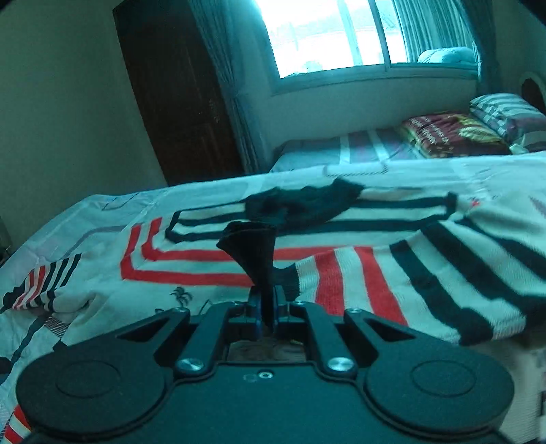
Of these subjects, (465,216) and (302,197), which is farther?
(302,197)

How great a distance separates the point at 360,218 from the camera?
269mm

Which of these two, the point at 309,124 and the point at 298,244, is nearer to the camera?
the point at 298,244

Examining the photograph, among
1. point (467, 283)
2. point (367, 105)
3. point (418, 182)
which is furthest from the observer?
point (367, 105)

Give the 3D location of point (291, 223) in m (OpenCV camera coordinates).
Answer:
(0.024, -0.011, 0.289)

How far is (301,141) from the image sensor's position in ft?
5.63

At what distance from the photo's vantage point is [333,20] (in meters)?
1.30

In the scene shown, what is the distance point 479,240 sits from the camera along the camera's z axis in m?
0.18

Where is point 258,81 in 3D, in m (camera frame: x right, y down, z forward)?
(-0.093, -1.088, 1.575)

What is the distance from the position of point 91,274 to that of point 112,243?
0.08m

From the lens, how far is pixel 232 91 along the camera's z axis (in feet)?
5.04

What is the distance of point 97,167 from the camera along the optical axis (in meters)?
1.59

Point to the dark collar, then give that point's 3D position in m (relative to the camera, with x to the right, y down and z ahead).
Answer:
(303,205), at (0.040, -0.034, 0.306)

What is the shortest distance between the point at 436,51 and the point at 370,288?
98.29 inches

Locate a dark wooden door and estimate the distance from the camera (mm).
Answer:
(177, 96), 1732 mm

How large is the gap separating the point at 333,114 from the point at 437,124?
0.77m

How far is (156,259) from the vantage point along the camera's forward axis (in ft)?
1.00

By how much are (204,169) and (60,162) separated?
1226 millimetres

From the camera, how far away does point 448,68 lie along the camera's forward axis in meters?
1.18
